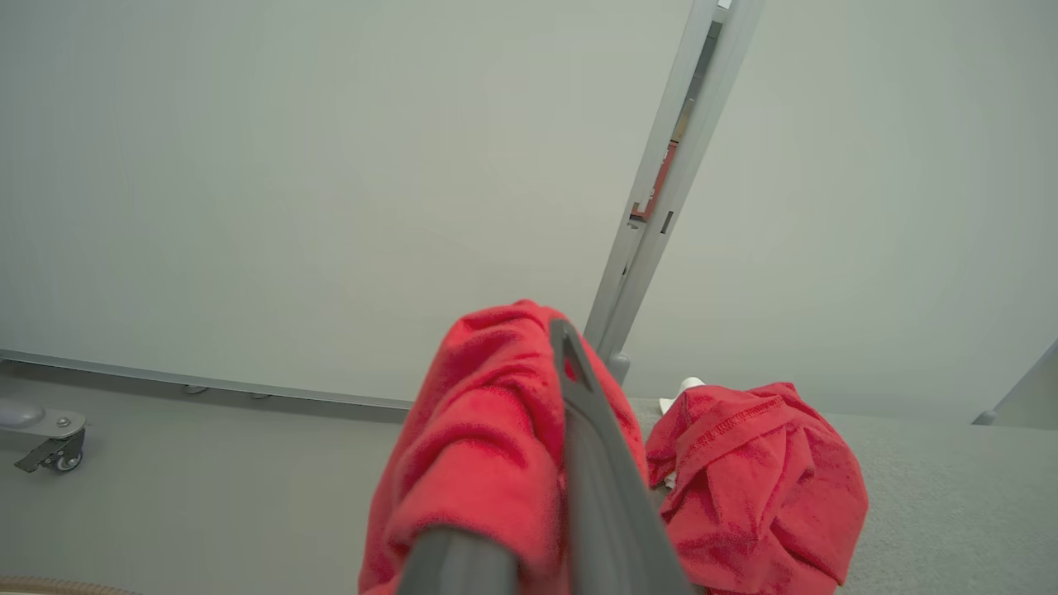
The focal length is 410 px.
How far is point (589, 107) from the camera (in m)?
0.52
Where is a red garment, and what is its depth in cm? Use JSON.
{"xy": [765, 502], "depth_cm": 21.9}
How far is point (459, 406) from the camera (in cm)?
7.1
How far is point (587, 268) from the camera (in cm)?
62.6
